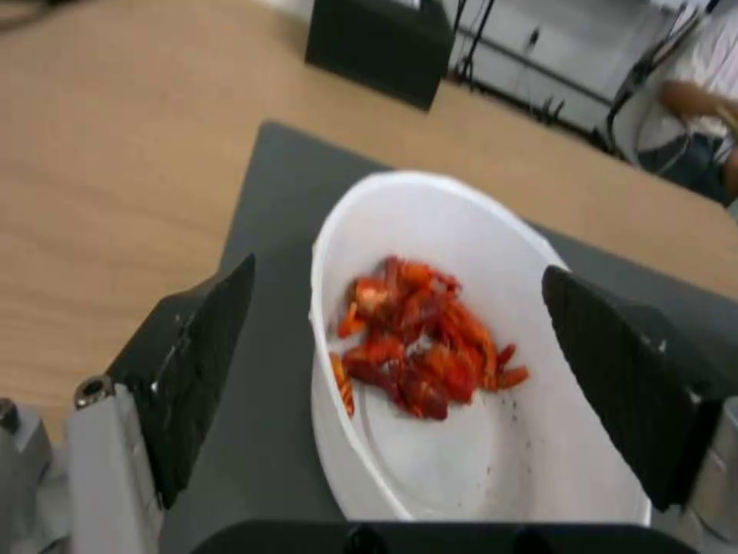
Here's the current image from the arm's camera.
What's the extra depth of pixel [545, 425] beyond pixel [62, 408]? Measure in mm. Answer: Pixel [545, 425] sits 59 mm further back.
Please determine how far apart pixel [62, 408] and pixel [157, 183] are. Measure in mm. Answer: It comes to 172 mm.
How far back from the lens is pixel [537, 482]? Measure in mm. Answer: About 275 mm from the camera.
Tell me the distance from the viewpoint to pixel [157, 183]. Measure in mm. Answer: Somewhere near 346 mm.
